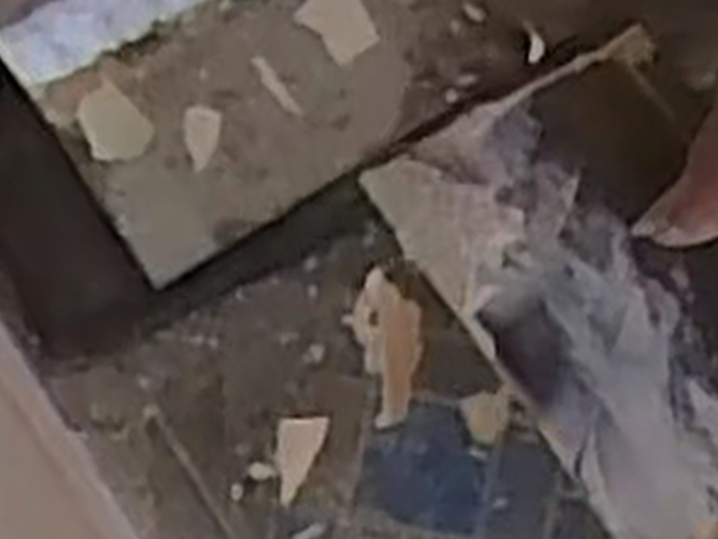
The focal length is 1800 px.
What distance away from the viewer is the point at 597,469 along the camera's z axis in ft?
1.348

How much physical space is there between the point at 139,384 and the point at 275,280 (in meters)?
0.088

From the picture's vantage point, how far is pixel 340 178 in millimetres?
973

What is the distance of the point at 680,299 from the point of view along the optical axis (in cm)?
43.5

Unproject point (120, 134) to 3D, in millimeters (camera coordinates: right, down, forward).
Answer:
(-127, -73, 993)

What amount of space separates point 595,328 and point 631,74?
75 millimetres

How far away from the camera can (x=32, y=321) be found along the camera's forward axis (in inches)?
37.87

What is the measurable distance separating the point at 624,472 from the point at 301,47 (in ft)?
2.054

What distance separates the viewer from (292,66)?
1.002 m

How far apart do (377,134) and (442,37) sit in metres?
0.066

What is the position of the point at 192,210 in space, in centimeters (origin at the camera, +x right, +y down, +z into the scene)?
(-8.8, -3.2, 98.4)

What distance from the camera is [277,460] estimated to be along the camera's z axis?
3.123 ft

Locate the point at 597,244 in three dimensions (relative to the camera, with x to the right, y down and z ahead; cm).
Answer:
(5.9, -0.6, 44.2)

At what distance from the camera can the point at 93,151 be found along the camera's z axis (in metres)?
0.991

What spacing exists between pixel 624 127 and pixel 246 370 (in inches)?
20.85

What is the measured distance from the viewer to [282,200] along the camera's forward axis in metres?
0.975

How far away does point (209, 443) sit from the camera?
0.955m

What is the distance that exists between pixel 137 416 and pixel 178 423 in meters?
0.021
